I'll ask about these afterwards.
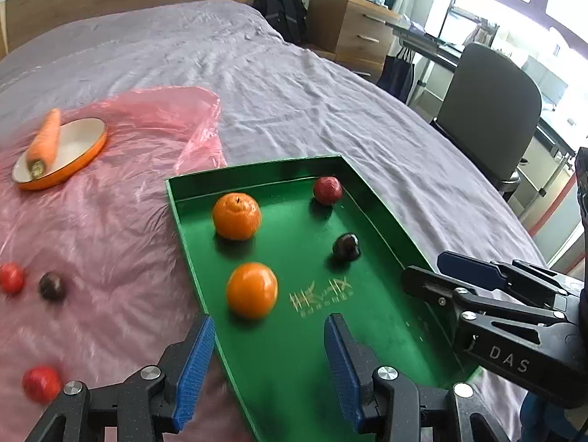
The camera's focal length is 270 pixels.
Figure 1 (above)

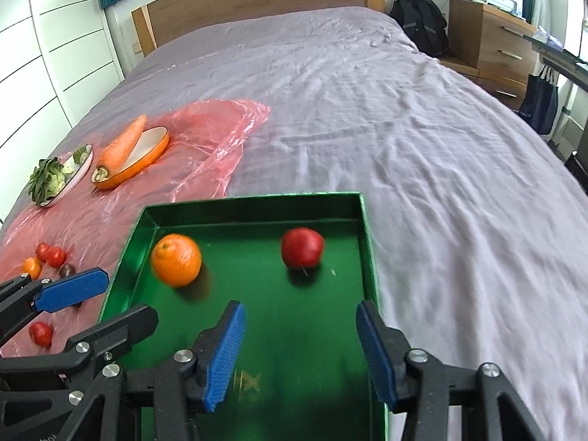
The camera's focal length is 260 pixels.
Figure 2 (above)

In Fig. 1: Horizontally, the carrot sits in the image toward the left.
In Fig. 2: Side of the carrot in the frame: left.
